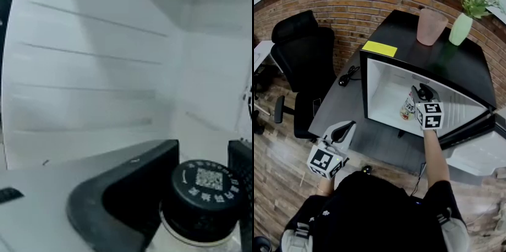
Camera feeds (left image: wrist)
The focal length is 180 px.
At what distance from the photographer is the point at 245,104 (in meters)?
0.160

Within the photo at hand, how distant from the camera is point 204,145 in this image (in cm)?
22.4

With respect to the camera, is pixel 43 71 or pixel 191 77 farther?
pixel 191 77

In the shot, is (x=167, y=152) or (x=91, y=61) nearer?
(x=167, y=152)

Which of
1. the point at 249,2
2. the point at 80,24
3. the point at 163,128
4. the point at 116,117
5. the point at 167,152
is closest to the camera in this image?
the point at 167,152

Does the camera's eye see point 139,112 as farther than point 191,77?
Yes

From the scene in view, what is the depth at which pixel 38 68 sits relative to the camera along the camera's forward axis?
19.7 cm

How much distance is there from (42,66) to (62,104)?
0.047 meters

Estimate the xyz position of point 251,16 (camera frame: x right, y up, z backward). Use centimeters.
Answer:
(12.0, 10.4, -13.3)

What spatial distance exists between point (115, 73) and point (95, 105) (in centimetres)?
4.5

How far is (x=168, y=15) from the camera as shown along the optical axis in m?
0.212

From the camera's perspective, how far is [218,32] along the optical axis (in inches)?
6.89

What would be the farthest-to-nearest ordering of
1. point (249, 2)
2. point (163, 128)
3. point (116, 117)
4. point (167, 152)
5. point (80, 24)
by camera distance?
1. point (163, 128)
2. point (116, 117)
3. point (80, 24)
4. point (249, 2)
5. point (167, 152)

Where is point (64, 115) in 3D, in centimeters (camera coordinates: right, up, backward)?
(-7.0, 0.9, -23.1)

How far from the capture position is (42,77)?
203mm

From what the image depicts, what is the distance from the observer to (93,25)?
19.3cm

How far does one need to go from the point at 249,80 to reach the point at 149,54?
13.3 cm

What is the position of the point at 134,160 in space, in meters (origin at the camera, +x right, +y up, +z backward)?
(0.003, -0.016, -0.094)

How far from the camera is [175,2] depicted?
0.205 metres

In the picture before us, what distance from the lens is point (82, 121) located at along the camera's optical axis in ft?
0.797

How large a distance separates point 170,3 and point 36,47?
16.8cm

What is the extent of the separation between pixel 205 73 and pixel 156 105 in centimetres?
9.0

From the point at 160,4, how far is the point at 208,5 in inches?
2.49
